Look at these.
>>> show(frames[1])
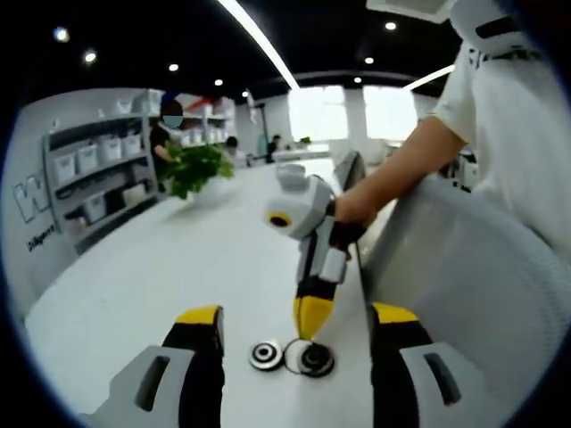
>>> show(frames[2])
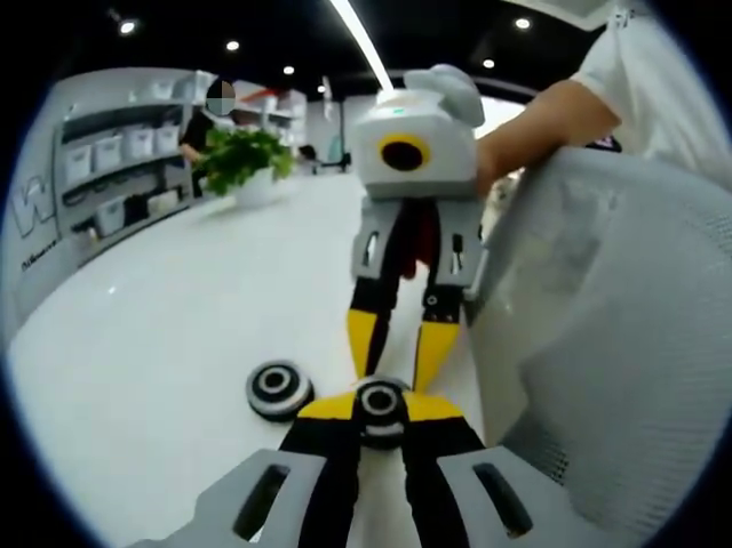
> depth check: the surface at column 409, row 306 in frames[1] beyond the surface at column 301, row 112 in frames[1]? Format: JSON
{"estimate": false}
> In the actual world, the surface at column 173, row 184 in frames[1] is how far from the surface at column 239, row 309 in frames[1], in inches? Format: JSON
{"estimate_in": 28.0}
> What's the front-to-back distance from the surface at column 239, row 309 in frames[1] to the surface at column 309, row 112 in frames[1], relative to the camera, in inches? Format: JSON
{"estimate_in": 167.3}
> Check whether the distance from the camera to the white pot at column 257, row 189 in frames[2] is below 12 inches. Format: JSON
{"estimate": false}
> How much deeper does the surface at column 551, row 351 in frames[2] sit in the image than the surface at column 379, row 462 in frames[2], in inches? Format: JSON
{"estimate_in": 1.5}
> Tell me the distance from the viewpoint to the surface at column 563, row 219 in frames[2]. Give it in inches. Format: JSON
{"estimate_in": 6.3}
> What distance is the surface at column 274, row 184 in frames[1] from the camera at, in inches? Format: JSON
{"estimate_in": 41.0}
